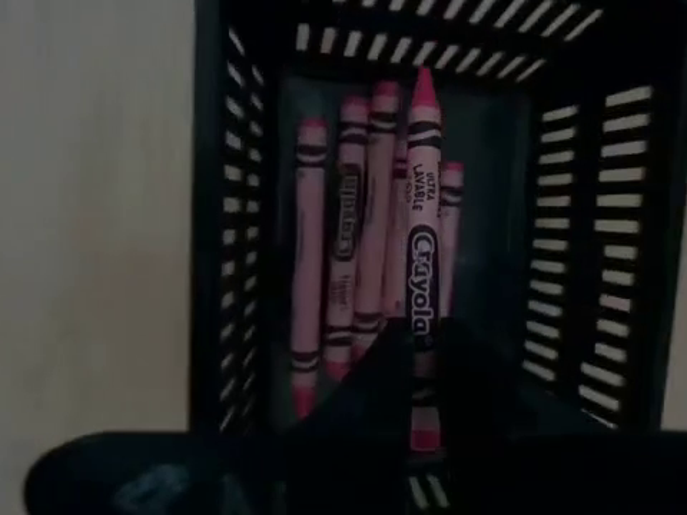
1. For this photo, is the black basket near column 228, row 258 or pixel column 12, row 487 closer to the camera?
black basket near column 228, row 258
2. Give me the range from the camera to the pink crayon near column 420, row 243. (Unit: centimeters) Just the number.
11.1
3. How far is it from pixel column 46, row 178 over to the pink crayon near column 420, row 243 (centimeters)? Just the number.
10.5
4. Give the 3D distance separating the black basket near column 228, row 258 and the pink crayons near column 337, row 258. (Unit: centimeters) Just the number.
4.3
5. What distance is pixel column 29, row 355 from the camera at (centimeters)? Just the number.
13.9
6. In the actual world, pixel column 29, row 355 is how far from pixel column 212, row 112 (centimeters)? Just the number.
9.8
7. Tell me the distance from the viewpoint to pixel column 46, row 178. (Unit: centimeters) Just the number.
13.5
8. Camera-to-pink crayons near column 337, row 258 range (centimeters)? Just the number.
13.9
